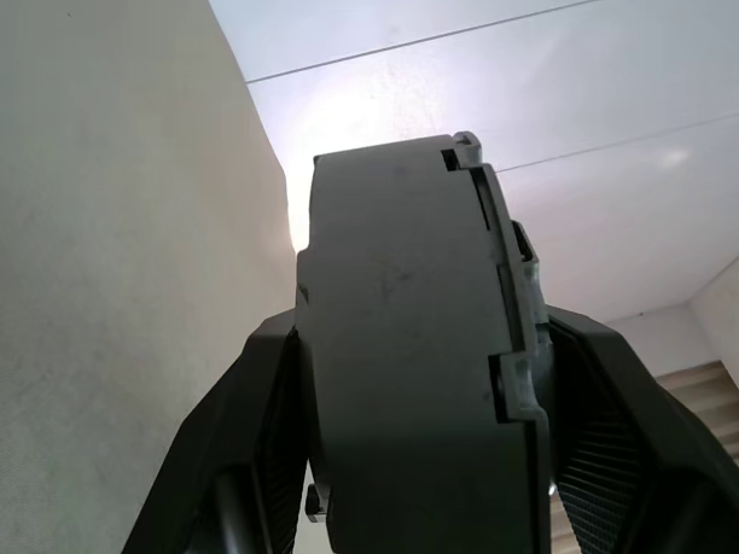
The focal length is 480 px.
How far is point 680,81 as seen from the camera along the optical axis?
86.0cm

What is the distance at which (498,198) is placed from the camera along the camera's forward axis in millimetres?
83

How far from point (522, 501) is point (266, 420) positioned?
0.038 meters

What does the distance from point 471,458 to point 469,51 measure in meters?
0.816

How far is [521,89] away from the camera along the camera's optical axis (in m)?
0.825

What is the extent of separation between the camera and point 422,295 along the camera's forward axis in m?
0.074

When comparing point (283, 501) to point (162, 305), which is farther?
point (162, 305)

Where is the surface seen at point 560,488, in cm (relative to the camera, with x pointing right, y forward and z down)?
(3.2, 8.0, 3.6)

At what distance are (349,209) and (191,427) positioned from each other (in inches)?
1.76

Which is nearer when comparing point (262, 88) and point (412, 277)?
point (412, 277)

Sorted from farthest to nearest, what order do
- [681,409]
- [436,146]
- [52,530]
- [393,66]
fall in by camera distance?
1. [393,66]
2. [52,530]
3. [436,146]
4. [681,409]

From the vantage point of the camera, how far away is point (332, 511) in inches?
2.75

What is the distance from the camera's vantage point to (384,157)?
9.4 cm

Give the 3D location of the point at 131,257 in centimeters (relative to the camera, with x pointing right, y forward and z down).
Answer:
(-13.7, 26.8, -1.1)

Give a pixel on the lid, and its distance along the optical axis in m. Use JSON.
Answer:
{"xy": [511, 333], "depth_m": 0.070}

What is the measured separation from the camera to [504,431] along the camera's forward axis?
2.56 inches

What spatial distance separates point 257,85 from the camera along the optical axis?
82.5 cm
